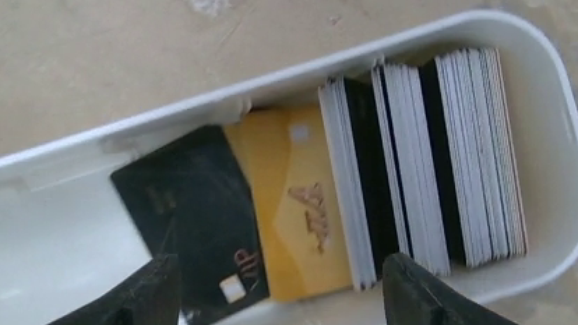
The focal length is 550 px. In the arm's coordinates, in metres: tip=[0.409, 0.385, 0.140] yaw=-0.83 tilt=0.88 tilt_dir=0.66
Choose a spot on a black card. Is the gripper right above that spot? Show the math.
Black card: pixel (196, 219)
Going straight down, the gripper lands at: (261, 235)
Error right in the image ≈ -0.030 m
Error up in the image ≈ 0.007 m
Image right, in the arm's axes = (cos(yaw), sin(yaw)) = (cos(-0.83), sin(-0.83)) = (0.675, -0.738)
Image up, in the arm's axes = (-sin(yaw), cos(yaw)) = (0.738, 0.675)
Move = error right · image right + error up · image up = -0.030 · (0.675, -0.738) + 0.007 · (0.738, 0.675) = (-0.015, 0.027) m
Target = tip + move = (0.409, 0.385) + (-0.015, 0.027) = (0.394, 0.412) m
Length of the move = √((-0.015)² + 0.027²) = 0.031 m
Lined up (within 0.02 m)? 0.031 ≥ 0.02, so no
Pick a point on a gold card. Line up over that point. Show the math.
Gold card: pixel (298, 212)
Going straight down, the gripper lands at: (261, 235)
Error right in the image ≈ 0.017 m
Error up in the image ≈ 0.011 m
Image right, in the arm's axes = (cos(yaw), sin(yaw)) = (cos(-0.83), sin(-0.83)) = (0.675, -0.738)
Image up, in the arm's axes = (-sin(yaw), cos(yaw)) = (0.738, 0.675)
Move = error right · image right + error up · image up = 0.017 · (0.675, -0.738) + 0.011 · (0.738, 0.675) = (0.020, -0.005) m
Target = tip + move = (0.409, 0.385) + (0.020, -0.005) = (0.429, 0.380) m
Length of the move = √(0.020² + (-0.005)²) = 0.021 m
Lined up before moving (within 0.02 m)? 0.021 ≥ 0.02, so no
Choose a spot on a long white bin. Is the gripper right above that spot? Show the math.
Long white bin: pixel (556, 115)
Going straight down, the gripper lands at: (261, 235)
Error right in the image ≈ 0.112 m
Error up in the image ≈ 0.050 m
Image right, in the arm's axes = (cos(yaw), sin(yaw)) = (cos(-0.83), sin(-0.83)) = (0.675, -0.738)
Image up, in the arm's axes = (-sin(yaw), cos(yaw)) = (0.738, 0.675)
Move = error right · image right + error up · image up = 0.112 · (0.675, -0.738) + 0.050 · (0.738, 0.675) = (0.113, -0.049) m
Target = tip + move = (0.409, 0.385) + (0.113, -0.049) = (0.522, 0.336) m
Length of the move = √(0.113² + (-0.049)²) = 0.123 m
Lined up (within 0.02 m)? 0.123 ≥ 0.02, so no
